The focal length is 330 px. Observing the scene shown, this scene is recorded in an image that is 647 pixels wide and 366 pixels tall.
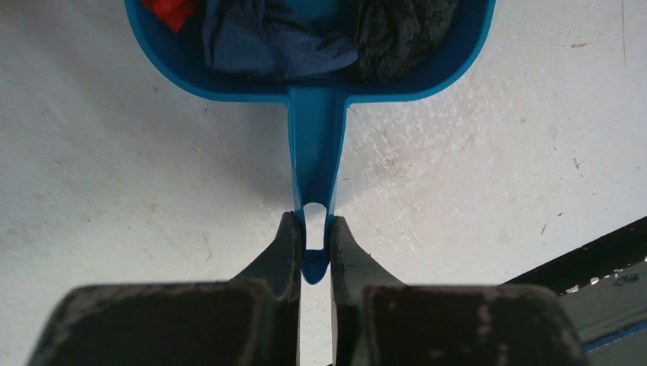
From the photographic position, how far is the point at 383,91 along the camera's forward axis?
0.115 meters

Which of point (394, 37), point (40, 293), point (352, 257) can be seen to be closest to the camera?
point (352, 257)

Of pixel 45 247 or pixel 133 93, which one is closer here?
pixel 133 93

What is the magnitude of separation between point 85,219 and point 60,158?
3.0 cm

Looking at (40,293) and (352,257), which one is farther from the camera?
(40,293)

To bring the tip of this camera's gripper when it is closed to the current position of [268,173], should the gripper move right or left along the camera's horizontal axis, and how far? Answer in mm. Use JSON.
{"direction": "left", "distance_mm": 24}

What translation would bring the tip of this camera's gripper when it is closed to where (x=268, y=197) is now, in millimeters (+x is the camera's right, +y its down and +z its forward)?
(-25, -11, 5)

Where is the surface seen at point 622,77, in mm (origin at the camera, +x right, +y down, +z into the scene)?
(134, -48, 146)

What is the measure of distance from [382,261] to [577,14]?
0.460ft

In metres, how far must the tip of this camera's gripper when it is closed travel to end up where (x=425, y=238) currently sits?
0.062

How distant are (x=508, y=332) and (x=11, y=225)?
0.198 metres

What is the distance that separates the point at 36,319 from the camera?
0.172 meters

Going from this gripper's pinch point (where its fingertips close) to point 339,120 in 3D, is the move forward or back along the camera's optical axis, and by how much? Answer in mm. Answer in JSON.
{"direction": "back", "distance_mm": 32}

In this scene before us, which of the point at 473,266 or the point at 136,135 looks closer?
the point at 136,135

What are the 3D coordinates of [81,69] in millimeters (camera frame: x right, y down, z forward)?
(-92, -44, 123)

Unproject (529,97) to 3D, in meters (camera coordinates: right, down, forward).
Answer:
(0.092, -0.039, 0.146)

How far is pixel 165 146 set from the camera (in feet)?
0.456

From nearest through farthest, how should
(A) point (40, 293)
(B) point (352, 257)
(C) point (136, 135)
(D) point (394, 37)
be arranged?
(B) point (352, 257) → (D) point (394, 37) → (C) point (136, 135) → (A) point (40, 293)

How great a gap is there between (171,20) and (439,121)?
11.3 centimetres

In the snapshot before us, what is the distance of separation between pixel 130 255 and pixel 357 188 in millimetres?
116

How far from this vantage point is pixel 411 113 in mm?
144

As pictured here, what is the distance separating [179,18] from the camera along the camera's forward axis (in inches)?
4.33

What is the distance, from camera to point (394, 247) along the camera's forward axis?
6.90 inches

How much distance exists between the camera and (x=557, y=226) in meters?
0.181

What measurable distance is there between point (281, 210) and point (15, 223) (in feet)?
0.394

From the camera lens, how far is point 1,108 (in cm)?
12.6

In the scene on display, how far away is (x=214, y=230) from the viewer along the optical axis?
0.159 m
